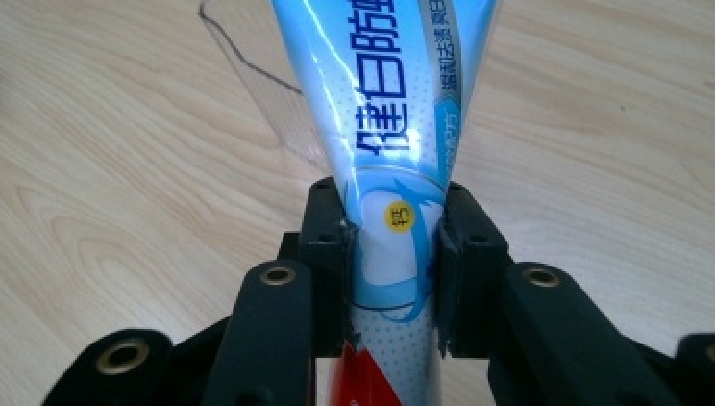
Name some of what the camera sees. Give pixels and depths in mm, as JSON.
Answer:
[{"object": "toothpaste tube", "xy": [387, 110], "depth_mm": 84}]

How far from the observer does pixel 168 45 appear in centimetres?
33.0

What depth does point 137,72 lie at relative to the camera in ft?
1.057

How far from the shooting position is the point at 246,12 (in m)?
0.199

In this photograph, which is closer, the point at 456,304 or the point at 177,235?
the point at 456,304

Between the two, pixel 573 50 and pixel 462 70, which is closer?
pixel 462 70

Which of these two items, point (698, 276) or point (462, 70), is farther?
point (698, 276)

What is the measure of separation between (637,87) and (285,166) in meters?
0.224

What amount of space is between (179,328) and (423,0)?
21.5 cm

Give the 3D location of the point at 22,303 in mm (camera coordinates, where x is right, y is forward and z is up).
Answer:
(-205, 252, -61)

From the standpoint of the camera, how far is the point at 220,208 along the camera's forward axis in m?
0.261

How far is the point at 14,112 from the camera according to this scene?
0.324 meters

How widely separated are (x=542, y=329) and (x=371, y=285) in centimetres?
3.2

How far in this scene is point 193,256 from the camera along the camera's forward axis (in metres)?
0.249

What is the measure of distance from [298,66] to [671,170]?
23.7cm

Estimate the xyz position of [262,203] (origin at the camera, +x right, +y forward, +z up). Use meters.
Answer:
(-0.059, 0.258, 0.000)

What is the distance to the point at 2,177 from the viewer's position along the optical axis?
0.973 ft

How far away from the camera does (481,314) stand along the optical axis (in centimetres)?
7.8
